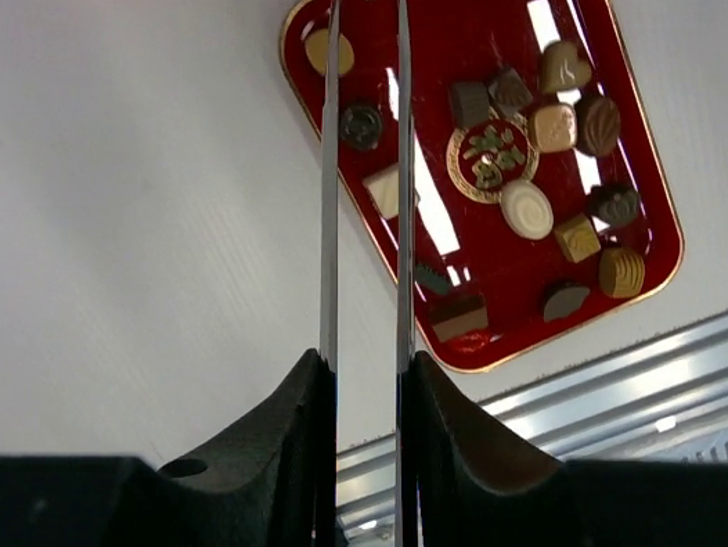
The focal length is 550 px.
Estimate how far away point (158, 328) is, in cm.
35.1
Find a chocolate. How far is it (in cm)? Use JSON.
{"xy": [597, 114], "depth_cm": 29.9}
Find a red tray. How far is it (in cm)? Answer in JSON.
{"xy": [480, 18], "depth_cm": 29.2}
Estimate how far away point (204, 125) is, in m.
0.308
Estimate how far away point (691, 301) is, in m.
0.359
